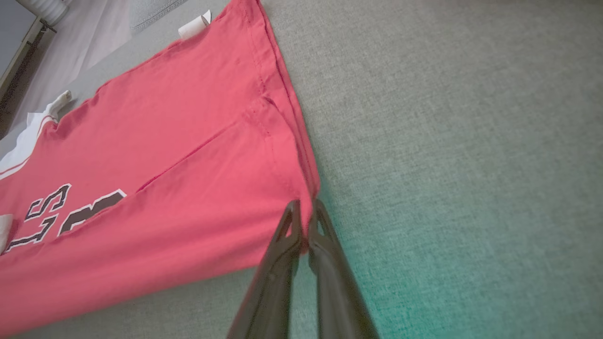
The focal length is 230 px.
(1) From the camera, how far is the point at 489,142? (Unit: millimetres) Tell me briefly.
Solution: It's 114 mm away.
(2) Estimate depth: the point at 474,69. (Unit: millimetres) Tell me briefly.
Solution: Somewhere near 127 mm.
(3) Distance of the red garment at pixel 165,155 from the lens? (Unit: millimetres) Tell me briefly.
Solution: About 173 mm from the camera.
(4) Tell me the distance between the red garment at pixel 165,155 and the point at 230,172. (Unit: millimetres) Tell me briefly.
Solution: roughly 66 mm
